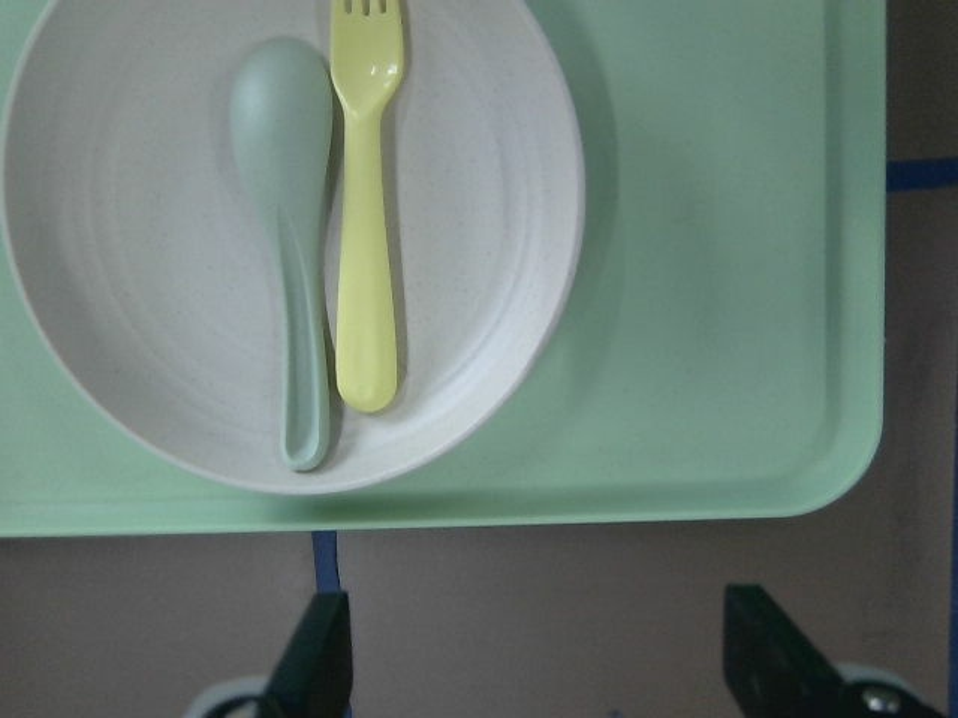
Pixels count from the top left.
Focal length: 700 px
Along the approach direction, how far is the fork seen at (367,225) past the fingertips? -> 9.4 centimetres
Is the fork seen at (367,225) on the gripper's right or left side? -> Left
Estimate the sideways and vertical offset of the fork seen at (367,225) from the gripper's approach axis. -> Left 5.3 centimetres, then up 9.6 centimetres
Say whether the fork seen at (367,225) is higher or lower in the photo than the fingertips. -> Higher
